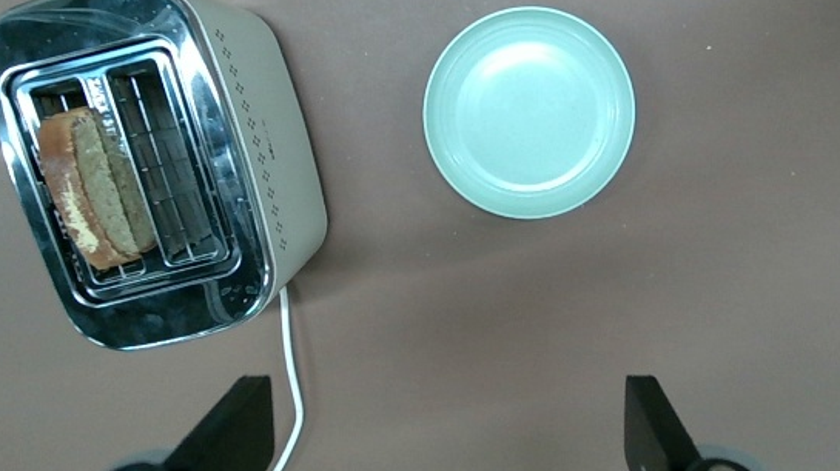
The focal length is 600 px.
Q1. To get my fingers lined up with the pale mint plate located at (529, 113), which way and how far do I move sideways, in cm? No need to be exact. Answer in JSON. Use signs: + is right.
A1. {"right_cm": 5}

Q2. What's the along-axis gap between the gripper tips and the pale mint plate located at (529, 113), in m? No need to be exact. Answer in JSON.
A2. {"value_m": 0.42}

